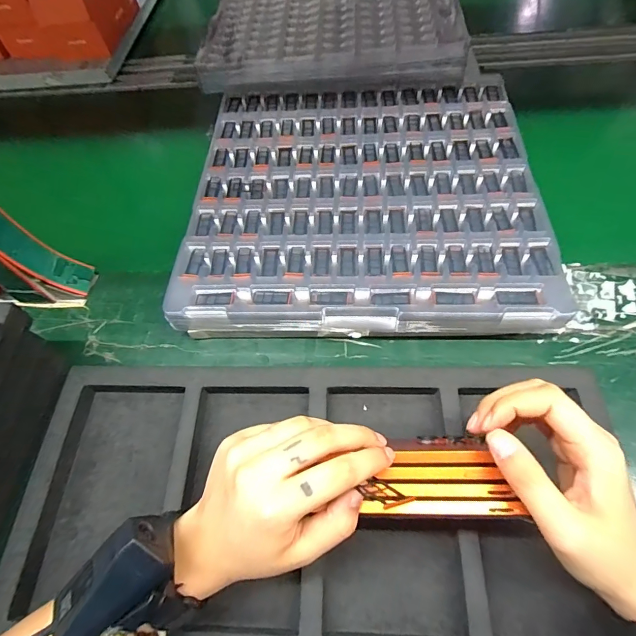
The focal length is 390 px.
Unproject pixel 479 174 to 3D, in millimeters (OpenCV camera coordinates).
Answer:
(189, -168, 458)

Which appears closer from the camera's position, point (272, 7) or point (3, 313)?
point (3, 313)

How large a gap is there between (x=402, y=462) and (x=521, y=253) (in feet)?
0.865

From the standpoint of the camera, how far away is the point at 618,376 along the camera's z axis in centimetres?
37.2

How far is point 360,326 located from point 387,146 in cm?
25.6

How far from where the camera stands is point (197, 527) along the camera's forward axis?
0.838 feet

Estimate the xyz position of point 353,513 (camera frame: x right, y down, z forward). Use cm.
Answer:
(2.0, 11.3, 22.8)

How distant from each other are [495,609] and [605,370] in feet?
0.772

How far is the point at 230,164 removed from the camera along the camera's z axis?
0.503 meters

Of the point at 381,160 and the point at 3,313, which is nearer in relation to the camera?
the point at 3,313

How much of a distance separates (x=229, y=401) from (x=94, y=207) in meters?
0.954

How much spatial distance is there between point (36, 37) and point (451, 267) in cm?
82.1

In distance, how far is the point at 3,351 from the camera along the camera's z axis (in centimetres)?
34.3

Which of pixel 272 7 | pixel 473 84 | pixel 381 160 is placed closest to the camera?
pixel 381 160

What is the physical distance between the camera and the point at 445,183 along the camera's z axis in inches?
18.15

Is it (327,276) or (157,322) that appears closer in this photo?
(327,276)

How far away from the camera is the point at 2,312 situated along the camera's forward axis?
348 mm

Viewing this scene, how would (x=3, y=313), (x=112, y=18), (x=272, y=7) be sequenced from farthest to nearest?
1. (x=112, y=18)
2. (x=272, y=7)
3. (x=3, y=313)

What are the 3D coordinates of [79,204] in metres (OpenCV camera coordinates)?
(-0.627, -0.300, 1.042)

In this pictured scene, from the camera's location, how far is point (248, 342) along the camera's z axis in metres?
0.424

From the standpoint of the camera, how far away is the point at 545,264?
39.2cm

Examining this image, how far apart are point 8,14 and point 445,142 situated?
2.530 feet

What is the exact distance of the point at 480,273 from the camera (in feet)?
1.280
